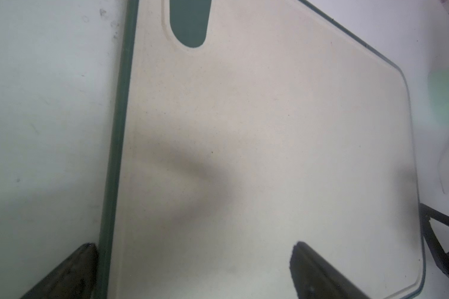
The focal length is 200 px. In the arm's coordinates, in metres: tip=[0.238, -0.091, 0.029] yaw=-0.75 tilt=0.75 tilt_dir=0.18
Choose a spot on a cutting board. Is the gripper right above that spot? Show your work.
Cutting board: pixel (261, 154)
Going straight down, the gripper lands at: (181, 240)
Error right in the picture: about 0.062 m
Error up in the picture: about 0.045 m
Picture right, in the arm's axes = (cos(yaw), sin(yaw)) = (cos(-0.75), sin(-0.75)) = (0.732, -0.682)
Picture up, in the arm's axes = (-sin(yaw), cos(yaw)) = (0.682, 0.732)
Move = error right * picture right + error up * picture up = 0.062 * (0.732, -0.682) + 0.045 * (0.682, 0.732) = (0.076, -0.009) m
New position = tip + move = (0.238, -0.091) + (0.076, -0.009) = (0.314, -0.100) m
Distance to move = sqrt(0.076^2 + (-0.009)^2) = 0.077 m
Lined up (within 0.02 m)? 0.077 >= 0.02, so no
